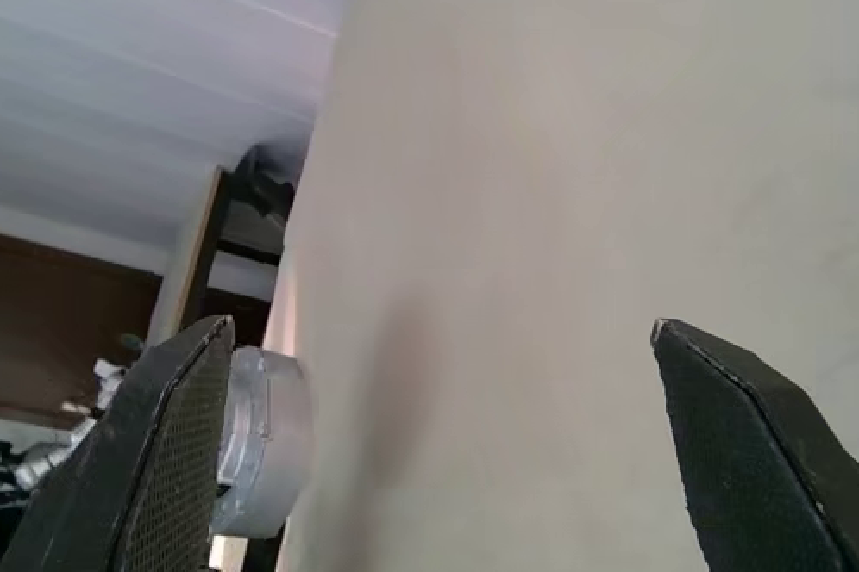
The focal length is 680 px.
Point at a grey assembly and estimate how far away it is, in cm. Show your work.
Pixel: (263, 440)
Endpoints: (252, 538), (279, 354)
Span in pixels = sqrt((279 - 252)^2 + (538 - 354)^2) = 186 px
Actual span ≈ 8.7 cm
Distance = focal length * actual span / span in pixels = 680 * 8.7 / 186 = 31.8 cm
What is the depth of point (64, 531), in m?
0.063
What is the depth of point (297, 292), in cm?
63.7
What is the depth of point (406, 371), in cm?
37.7
